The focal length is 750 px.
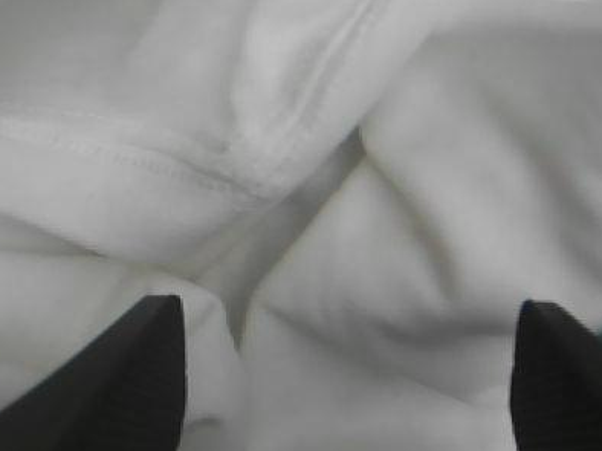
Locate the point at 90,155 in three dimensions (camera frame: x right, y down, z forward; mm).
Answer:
(-39, -13, 144)

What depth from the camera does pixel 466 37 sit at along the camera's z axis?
14.6cm

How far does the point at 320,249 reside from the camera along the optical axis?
151 mm

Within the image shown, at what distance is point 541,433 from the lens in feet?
0.355

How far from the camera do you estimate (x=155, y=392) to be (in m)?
0.109

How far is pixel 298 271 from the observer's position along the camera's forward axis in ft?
0.500

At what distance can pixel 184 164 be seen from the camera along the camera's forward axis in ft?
0.468

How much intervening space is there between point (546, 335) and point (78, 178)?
0.289ft

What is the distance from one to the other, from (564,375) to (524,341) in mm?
16

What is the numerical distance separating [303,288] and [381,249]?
0.058 ft

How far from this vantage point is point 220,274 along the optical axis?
0.169 metres

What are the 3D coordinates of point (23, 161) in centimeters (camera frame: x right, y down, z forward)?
(-5.2, -1.2, 14.5)

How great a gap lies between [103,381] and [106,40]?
78 mm

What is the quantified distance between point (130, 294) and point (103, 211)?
0.021m

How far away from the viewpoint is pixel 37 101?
5.77 inches

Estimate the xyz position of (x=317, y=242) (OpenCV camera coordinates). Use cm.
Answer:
(0.3, 0.3, 15.2)

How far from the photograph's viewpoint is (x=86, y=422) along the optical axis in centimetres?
8.6

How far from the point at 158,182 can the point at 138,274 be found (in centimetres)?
2.3
